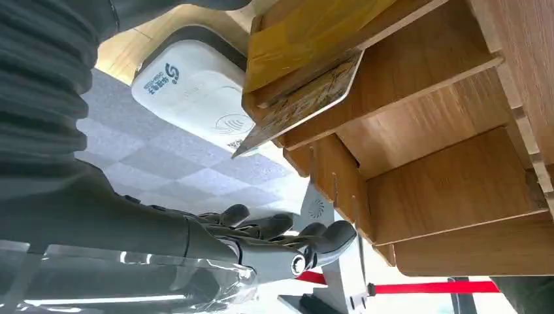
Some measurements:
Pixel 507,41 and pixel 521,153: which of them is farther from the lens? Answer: Pixel 521,153
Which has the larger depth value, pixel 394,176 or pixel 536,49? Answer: Pixel 394,176
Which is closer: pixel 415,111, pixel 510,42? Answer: Pixel 510,42
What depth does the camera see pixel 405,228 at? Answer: 18.4 cm
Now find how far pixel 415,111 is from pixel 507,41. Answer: 5.2 cm
